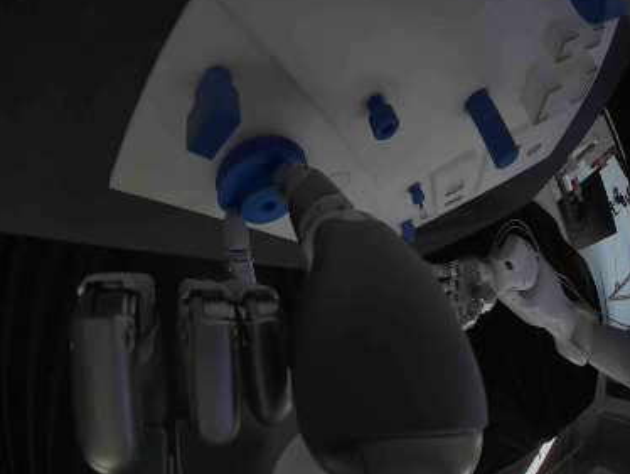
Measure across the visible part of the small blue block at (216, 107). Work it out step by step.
Physical span ≈ 3.2 cm
Opposite edges: (202, 158), (228, 69)
Apparent span = sqrt((228 - 202)^2 + (158 - 69)^2) = 93 px
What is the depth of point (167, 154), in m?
0.110
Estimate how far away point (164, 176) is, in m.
0.123
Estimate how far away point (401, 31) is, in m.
0.064
